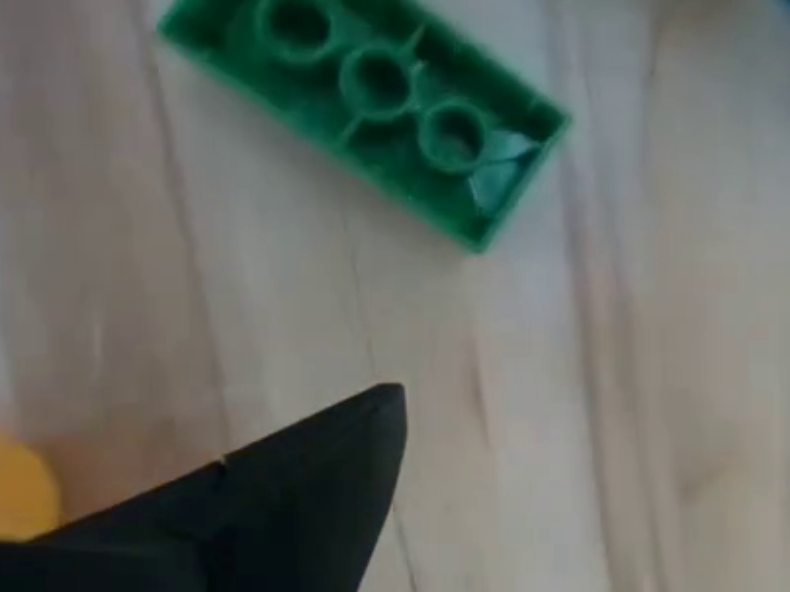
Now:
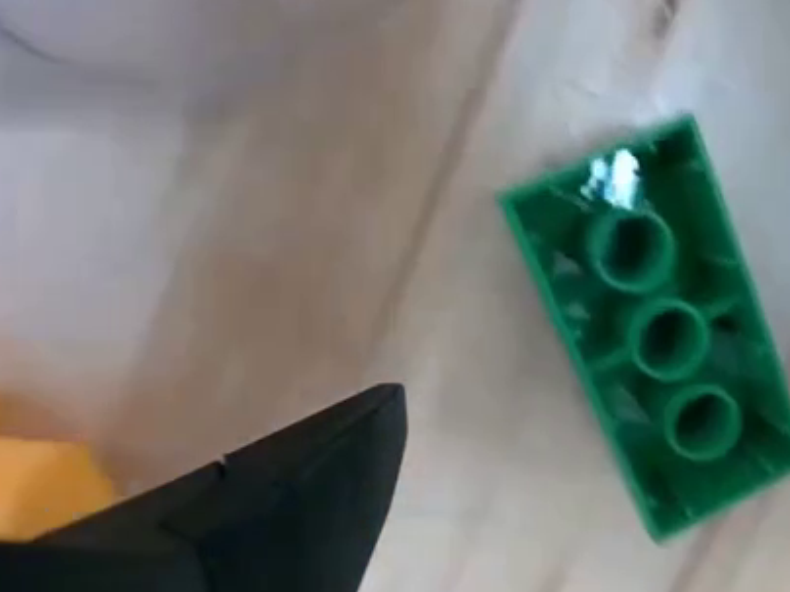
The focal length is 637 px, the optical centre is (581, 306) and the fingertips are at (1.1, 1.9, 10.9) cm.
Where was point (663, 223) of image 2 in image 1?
out of view
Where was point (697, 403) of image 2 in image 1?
[443, 120]
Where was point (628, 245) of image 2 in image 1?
[307, 18]
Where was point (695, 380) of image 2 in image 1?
[427, 103]
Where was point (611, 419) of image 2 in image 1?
[375, 167]
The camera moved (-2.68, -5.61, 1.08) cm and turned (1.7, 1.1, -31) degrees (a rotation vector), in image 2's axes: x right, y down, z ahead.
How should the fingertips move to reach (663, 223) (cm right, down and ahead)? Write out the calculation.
In image 1: out of view, so can't triangulate
Estimated depth ≈ 9.9 cm
Right of the camera = (x − centre x) × depth ÷ focal length = (663 − 581) × 9.9 ÷ 637 = 1.3 cm
Down from the camera = (y − centre y) × depth ÷ focal length = (223 − 306) × 9.9 ÷ 637 = -1.3 cm
From the fingertips = (right, down, depth) − fingertips = (1.3, -1.3, 9.9) − (1.1, 1.9, 10.9) = (0.2, -3.2, -1.0) cm
Would the fingertips close on that exact spot? no
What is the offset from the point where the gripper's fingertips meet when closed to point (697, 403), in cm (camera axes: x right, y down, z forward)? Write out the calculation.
In image 1: (443, 120)
Lens distortion: small
With the camera's turn undone = (443, 120) rotated by (-1.7, -1.1, 31) degrees = (542, 92)
Disparity in y = 92 − 403 = -311 px
Pixels from centre = 92 − 306 = -214 px
Depth = (focal length × move down − pixels from centre × move ahead) ÷ disparity = (637 × (-5.61) − (-214) × 1.08) ÷ (-311) = (-3573.57 − (-231.12)) ÷ (-311) = -3342.45 ÷ (-311) = 10.7 cm
Right of the camera = (x − centre x) × depth ÷ focal length = (697 − 581) × 10.7 ÷ 637 = 1.9 cm
Down from the camera = (y − centre y) × depth ÷ focal length = (403 − 306) × 10.7 ÷ 637 = 1.6 cm
From the fingertips = (right, down, depth) − fingertips = (1.9, 1.6, 10.7) − (1.1, 1.9, 10.9) = (0.8, -0.3, -0.2) cm
Would the fingertips close on that exact spot? yes
